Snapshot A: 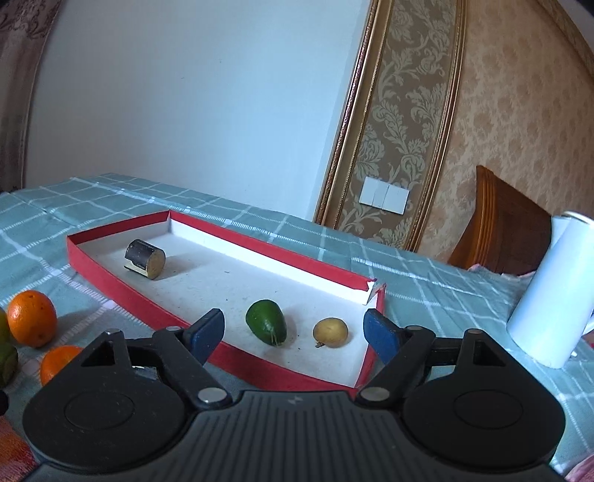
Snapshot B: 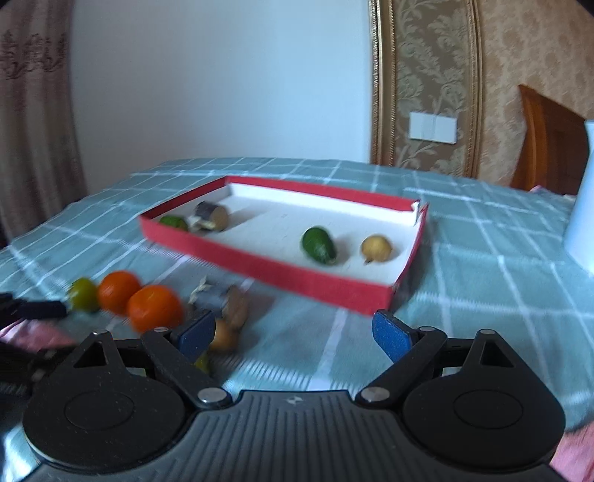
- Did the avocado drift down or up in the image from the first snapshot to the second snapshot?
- up
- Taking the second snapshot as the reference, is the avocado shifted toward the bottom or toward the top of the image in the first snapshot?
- toward the bottom
